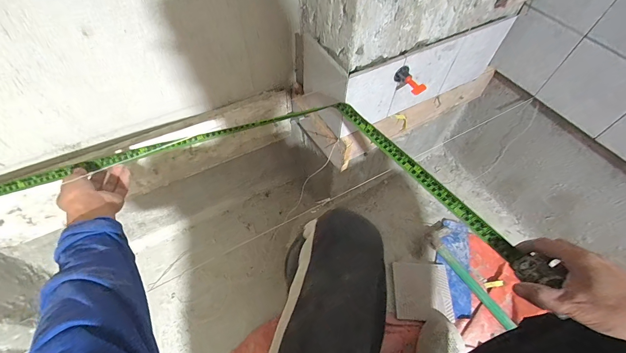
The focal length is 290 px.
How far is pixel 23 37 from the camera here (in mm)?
402

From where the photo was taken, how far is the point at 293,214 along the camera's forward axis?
0.96 metres

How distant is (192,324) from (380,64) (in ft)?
2.56

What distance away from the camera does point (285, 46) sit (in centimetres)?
62.3

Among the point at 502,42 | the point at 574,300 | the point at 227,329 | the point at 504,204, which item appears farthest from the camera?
the point at 504,204

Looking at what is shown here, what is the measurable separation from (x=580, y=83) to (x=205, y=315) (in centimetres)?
110.3

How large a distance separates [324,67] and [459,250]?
2.194ft

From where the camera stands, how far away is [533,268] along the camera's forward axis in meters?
0.35

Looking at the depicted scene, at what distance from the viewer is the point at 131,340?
0.865 ft

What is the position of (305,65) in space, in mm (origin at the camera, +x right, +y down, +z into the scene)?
(-15, -229, 604)

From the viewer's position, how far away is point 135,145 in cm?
59.3

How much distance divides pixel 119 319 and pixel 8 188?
407mm

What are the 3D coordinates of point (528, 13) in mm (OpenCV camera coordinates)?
(452, -341, 613)

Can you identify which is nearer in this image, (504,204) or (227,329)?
(227,329)

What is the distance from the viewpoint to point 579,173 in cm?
68.4

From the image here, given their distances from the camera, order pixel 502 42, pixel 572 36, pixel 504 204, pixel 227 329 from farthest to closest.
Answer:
pixel 504 204, pixel 227 329, pixel 502 42, pixel 572 36

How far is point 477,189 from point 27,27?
1.12 m

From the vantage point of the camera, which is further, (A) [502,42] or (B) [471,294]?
(B) [471,294]

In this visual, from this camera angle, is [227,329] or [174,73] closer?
[174,73]

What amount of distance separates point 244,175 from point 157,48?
1.484 ft

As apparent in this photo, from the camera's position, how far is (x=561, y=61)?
67.9 centimetres

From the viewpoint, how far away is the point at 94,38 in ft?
1.45

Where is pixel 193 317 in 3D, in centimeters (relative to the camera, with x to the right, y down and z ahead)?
(-32.2, 37.9, 78.4)
